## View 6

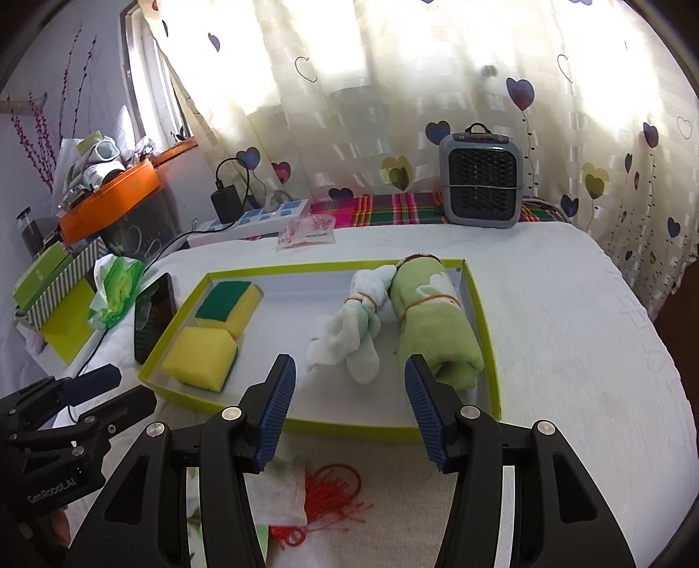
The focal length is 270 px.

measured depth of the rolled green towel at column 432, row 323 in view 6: 162 millimeters
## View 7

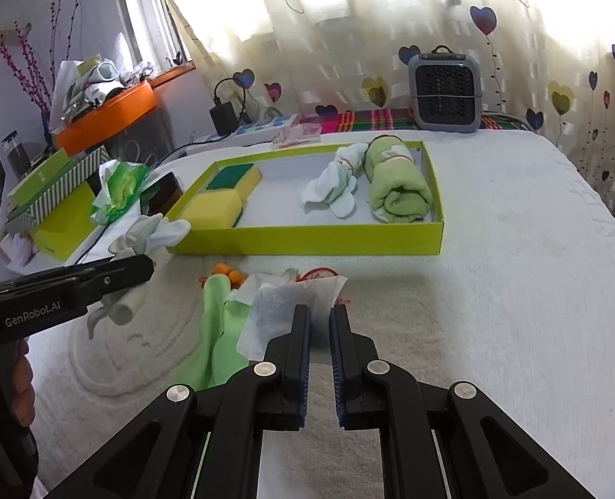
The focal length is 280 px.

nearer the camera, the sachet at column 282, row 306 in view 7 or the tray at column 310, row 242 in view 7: The sachet
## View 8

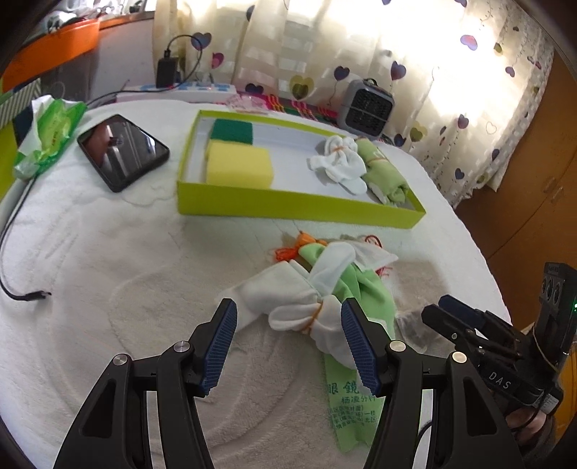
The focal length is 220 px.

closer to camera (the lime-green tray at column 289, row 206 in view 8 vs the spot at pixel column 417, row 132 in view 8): The lime-green tray at column 289, row 206 in view 8
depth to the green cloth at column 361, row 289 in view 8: 152 millimeters
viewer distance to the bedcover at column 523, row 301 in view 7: 155 millimeters
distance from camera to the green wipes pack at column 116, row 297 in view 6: 331 millimeters
